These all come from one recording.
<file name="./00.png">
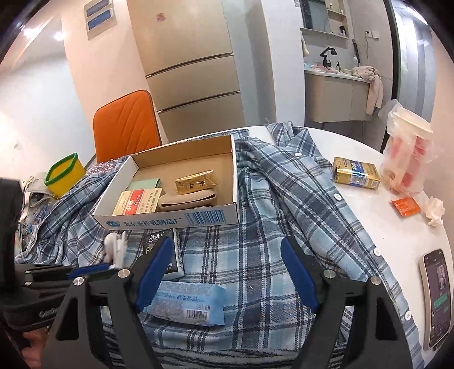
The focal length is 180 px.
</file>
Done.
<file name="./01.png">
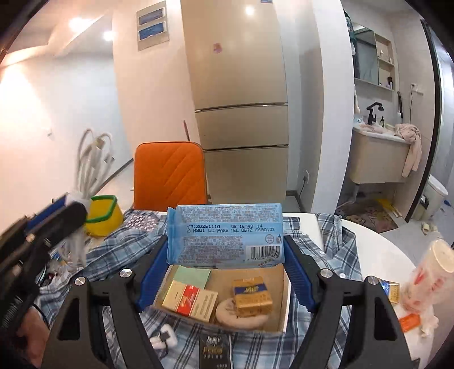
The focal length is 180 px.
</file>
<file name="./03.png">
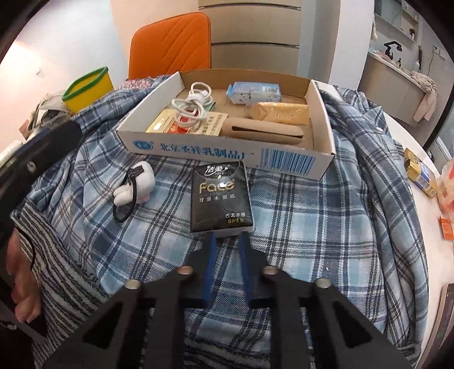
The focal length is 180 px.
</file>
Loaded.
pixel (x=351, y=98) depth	247 millimeters
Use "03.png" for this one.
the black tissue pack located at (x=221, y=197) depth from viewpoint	134 millimeters
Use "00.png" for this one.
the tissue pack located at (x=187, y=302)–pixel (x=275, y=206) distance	158 millimeters
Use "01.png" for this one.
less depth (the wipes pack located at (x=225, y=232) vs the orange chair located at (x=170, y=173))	the wipes pack
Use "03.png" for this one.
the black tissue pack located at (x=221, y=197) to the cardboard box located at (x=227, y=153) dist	49 millimeters
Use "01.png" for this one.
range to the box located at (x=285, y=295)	242 millimeters
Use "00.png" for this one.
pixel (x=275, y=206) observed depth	224 millimeters
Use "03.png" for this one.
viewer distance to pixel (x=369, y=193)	139 millimeters
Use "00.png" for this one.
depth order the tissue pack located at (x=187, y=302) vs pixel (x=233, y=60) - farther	pixel (x=233, y=60)
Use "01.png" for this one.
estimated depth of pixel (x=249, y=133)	928 millimeters
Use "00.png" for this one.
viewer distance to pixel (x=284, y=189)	217 millimeters
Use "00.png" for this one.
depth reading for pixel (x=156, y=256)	88 millimeters
